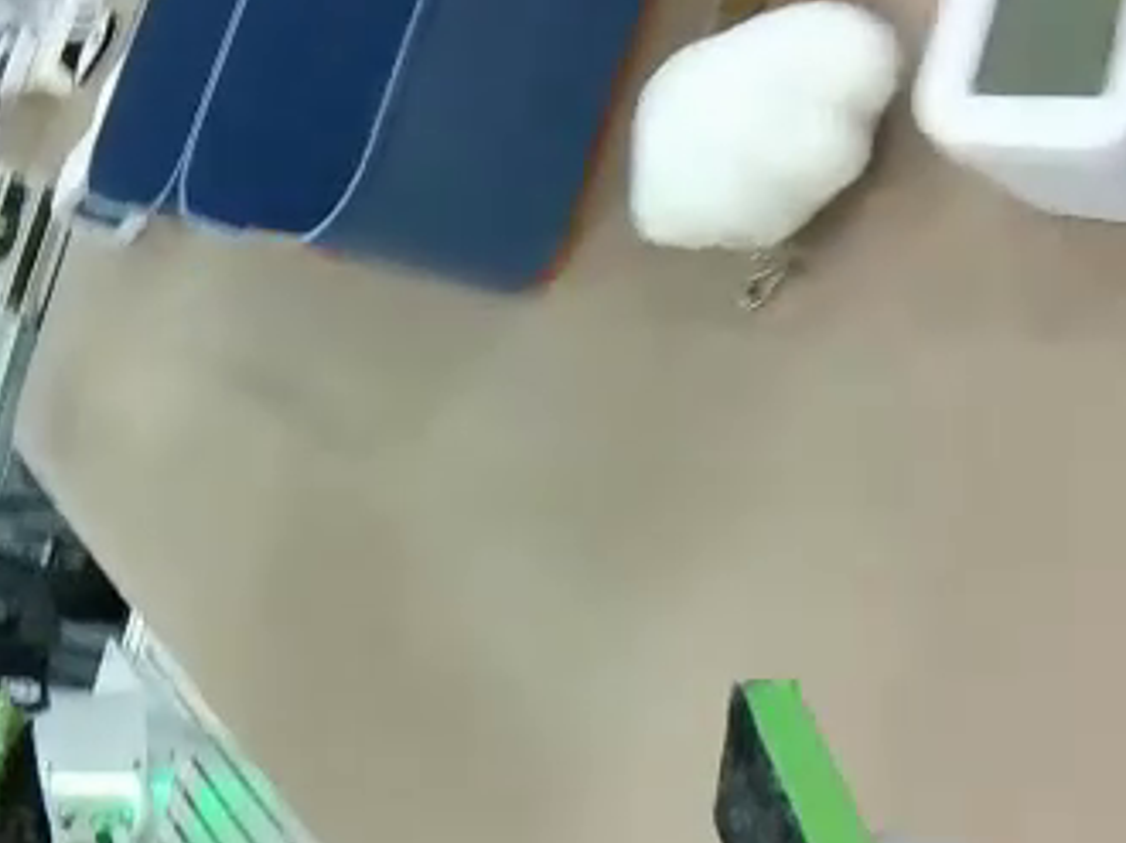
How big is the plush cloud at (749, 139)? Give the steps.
Actual size ≈ 8.1 cm
Endpoints: (708, 250), (802, 1)
Apparent size = sqrt((802 - 708)^2 + (250 - 1)^2) = 266 px
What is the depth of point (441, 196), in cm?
43.4
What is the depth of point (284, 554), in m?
0.60
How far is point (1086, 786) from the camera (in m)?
0.25
